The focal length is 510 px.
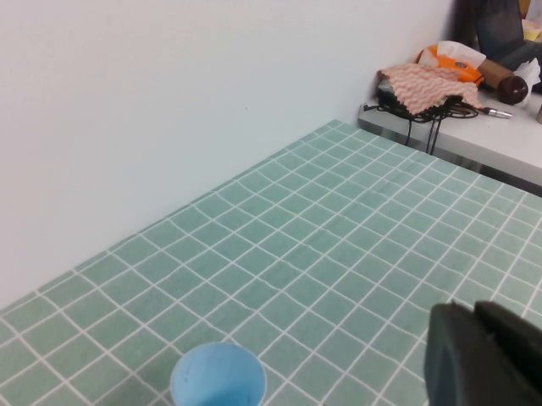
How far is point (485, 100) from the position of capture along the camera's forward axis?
118.0cm

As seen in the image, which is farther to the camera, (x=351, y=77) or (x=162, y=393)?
(x=351, y=77)

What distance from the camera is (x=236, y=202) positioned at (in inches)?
29.59

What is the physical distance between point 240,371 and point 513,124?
2.895ft

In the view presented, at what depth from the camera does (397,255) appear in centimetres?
69.3

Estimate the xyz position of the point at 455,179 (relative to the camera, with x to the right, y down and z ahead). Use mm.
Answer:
(318, -59, 880)

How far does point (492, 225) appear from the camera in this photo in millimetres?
779

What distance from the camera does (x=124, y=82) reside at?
0.557 metres

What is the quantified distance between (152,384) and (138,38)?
13.93 inches

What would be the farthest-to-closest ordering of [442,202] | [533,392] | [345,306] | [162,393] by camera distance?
[442,202]
[345,306]
[162,393]
[533,392]

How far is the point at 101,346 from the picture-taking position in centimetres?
52.1

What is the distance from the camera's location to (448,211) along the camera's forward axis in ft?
2.618

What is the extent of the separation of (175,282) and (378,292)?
24.6cm

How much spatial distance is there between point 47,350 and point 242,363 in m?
0.200

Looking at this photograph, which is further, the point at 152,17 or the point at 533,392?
the point at 152,17

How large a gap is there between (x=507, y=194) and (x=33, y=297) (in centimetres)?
72.7

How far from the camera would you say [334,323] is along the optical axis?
57.9 centimetres

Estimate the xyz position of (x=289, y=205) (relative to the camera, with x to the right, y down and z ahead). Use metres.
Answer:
(0.031, -0.012, 0.759)

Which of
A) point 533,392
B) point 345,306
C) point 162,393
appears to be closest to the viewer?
point 533,392

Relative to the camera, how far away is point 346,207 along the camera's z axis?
772 millimetres

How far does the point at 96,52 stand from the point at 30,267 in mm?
239

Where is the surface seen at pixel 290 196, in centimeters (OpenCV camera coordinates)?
(3.3, -2.7, 78.0)
